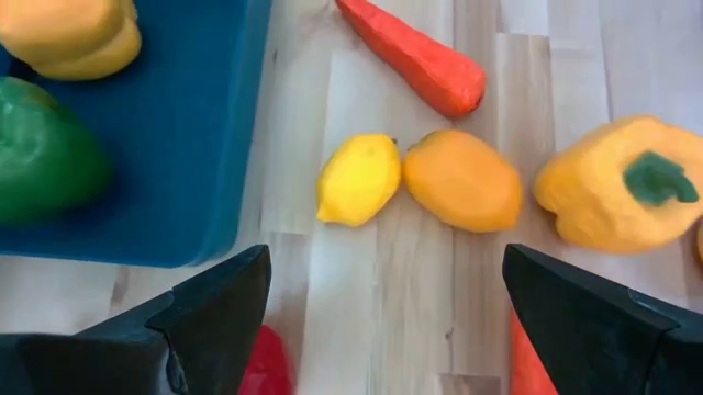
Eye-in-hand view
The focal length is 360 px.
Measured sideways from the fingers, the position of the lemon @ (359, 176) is 0.3 inches left.
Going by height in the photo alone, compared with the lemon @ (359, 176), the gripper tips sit lower.
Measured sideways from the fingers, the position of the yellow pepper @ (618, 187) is 5.1 inches right.
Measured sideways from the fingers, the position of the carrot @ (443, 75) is 2.0 inches right.
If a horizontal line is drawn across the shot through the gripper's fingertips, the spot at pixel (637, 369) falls below it.
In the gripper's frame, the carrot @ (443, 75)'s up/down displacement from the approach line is 2.1 inches up.
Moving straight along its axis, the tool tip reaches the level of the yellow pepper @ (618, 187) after 3.2 inches.
